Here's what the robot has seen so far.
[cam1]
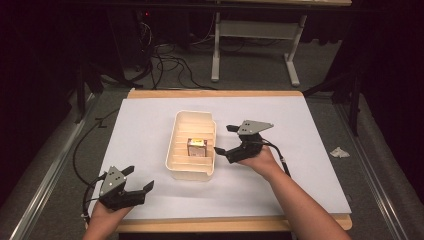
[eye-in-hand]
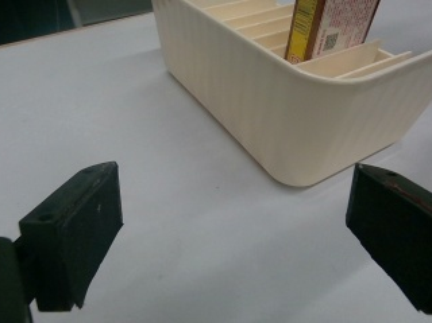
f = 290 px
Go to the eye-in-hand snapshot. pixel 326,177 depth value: 31.4 cm.
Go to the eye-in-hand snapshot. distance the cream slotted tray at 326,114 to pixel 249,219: 12.0 cm.
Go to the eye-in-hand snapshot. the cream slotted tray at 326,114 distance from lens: 24.2 cm.
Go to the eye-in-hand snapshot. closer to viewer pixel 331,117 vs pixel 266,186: Pixel 331,117.
